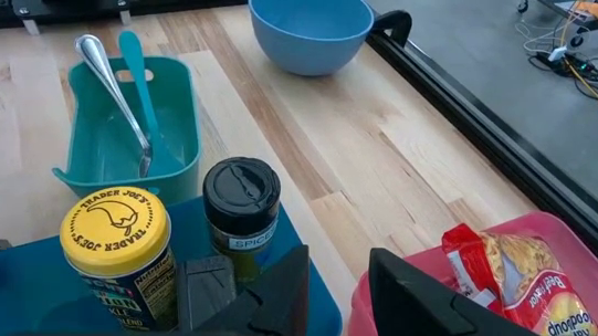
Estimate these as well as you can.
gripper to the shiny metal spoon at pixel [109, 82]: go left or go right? left
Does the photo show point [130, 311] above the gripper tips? no
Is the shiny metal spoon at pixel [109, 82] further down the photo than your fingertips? no
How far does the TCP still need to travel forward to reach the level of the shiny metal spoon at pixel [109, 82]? 9.6 inches
